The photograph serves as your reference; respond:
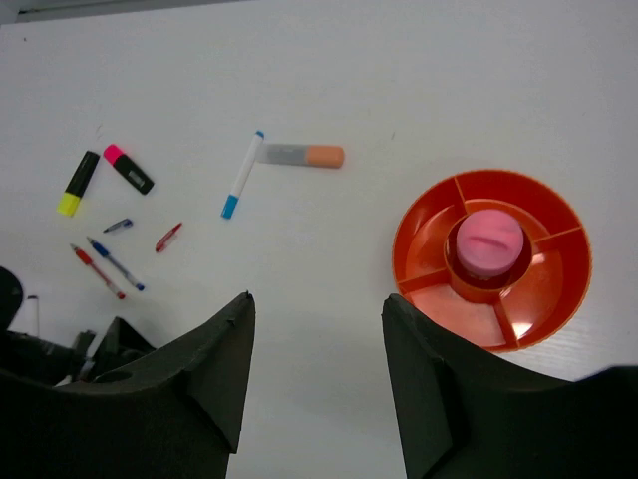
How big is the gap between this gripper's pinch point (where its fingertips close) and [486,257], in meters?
0.15

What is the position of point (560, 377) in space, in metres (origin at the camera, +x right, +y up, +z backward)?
(0.221, -0.126, -0.366)

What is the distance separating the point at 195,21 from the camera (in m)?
0.61

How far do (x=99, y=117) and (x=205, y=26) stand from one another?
22.4 cm

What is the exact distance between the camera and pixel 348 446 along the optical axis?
0.40 m

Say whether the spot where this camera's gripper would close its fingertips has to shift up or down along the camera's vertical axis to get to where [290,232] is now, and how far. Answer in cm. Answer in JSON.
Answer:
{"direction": "up", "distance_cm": 3.6}

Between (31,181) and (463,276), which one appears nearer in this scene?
(463,276)

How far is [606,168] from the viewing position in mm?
384

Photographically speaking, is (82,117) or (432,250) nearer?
(432,250)

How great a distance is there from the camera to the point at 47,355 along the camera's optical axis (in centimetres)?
33.7

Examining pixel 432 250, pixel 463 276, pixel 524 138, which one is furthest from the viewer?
pixel 524 138

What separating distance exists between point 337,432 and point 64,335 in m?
0.41

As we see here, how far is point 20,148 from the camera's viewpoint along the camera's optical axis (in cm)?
66.8

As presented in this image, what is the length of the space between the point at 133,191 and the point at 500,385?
0.60 metres

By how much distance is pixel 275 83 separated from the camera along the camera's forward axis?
532mm

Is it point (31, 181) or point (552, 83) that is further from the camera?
point (31, 181)

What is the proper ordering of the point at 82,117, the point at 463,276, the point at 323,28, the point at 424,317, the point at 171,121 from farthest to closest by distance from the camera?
the point at 82,117 > the point at 171,121 > the point at 323,28 > the point at 463,276 > the point at 424,317

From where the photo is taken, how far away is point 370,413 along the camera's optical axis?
1.307 ft

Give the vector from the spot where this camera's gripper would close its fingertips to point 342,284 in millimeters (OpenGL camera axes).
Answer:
(21, -24, -290)

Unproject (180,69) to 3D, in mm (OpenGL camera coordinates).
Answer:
(-221, 267, -593)

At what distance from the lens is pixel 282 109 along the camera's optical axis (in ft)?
1.70

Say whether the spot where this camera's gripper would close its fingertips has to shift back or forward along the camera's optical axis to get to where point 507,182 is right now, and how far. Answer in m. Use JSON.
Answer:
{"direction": "forward", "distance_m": 0.184}

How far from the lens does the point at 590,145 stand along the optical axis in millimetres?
393

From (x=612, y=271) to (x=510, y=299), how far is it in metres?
0.10

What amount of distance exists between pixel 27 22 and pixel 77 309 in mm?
599

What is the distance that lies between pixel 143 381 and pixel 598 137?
1.528 ft

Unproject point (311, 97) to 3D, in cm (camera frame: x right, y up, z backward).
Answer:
(-1.9, 19.1, -50.9)
